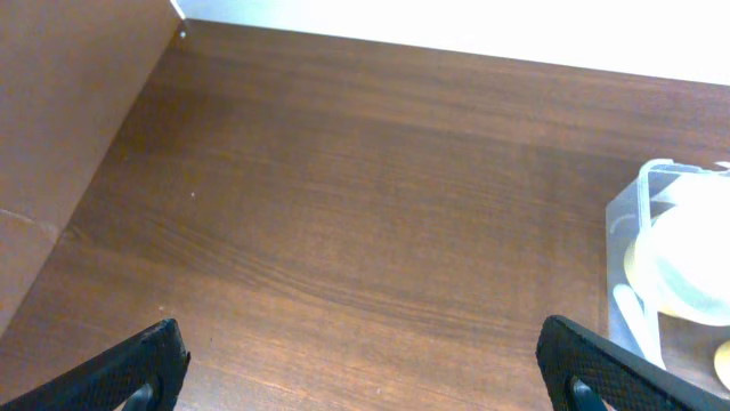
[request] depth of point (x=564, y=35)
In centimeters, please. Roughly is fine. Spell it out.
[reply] fifty-one centimetres
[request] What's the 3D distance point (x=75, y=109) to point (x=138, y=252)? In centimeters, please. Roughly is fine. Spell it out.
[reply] twenty-two centimetres
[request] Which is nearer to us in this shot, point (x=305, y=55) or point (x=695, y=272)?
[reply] point (x=695, y=272)
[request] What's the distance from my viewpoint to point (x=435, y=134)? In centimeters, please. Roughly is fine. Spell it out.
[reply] fifty-three centimetres
